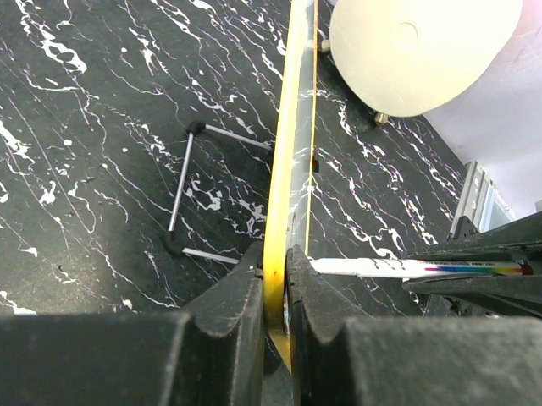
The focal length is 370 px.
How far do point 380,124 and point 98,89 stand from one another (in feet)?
1.470

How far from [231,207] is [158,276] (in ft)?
0.361

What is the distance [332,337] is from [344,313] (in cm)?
4.8

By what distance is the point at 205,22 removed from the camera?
0.493 meters

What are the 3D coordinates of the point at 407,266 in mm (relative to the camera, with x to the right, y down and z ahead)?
(75, 35, 199)

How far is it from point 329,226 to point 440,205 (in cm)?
29.1

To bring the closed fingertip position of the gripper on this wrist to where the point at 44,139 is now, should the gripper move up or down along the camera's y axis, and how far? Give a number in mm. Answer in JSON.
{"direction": "up", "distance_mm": 75}

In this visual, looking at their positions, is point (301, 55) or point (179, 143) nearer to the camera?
point (301, 55)

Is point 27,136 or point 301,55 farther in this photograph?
point 27,136

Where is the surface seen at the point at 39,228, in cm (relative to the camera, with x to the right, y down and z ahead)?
(-18.3, 2.0, 29.2)

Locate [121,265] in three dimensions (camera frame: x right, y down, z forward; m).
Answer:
(-0.127, 0.053, 0.315)

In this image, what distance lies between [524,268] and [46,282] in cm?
32.2

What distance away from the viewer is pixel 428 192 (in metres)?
0.643

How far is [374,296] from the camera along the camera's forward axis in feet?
1.532

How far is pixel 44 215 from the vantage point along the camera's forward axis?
298mm

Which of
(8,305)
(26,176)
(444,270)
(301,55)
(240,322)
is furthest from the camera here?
(26,176)

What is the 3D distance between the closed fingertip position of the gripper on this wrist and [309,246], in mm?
295

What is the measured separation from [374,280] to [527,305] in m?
0.300

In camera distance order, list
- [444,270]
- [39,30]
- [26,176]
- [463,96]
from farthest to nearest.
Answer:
1. [463,96]
2. [39,30]
3. [26,176]
4. [444,270]

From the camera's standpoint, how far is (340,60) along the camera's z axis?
586 millimetres

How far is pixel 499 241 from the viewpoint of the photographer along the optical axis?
0.583 ft

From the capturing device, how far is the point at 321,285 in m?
0.097

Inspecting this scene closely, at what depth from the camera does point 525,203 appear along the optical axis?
0.794 m

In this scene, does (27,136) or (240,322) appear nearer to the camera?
(240,322)

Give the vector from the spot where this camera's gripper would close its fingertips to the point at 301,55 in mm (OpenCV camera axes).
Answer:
(11, -81, 3)

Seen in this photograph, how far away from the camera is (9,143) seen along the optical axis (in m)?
0.305

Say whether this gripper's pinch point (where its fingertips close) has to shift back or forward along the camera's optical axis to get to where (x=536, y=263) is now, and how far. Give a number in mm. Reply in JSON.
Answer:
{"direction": "forward", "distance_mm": 40}
